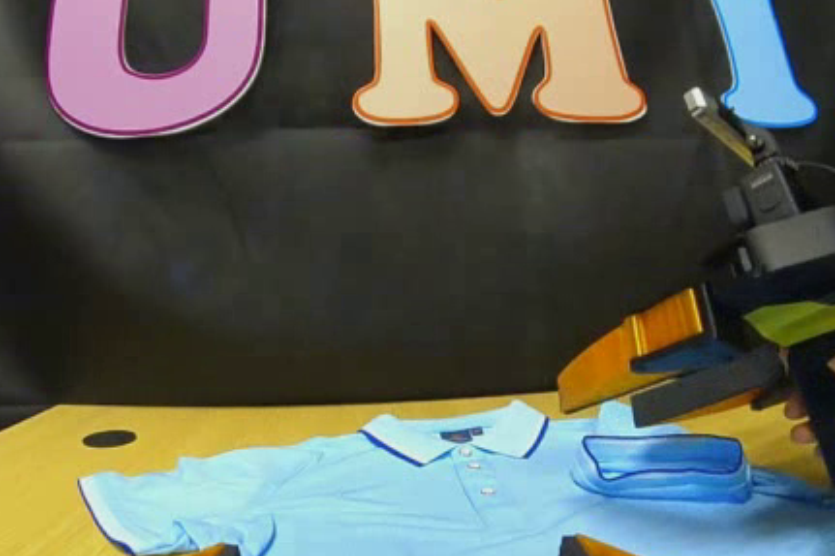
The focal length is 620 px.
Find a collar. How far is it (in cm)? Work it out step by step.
Position in the image: (510, 427)
Opposite edges: (369, 438), (547, 427)
Apparent span = √((547 − 369)² + (438 − 427)²) = 178 px
Physical span ≈ 14.5 cm
Distance = focal length × physical span / apparent span = 620 × 14.5 / 178 = 50.5 cm
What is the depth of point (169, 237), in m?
0.63
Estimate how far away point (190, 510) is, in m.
0.36
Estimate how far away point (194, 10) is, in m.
0.61
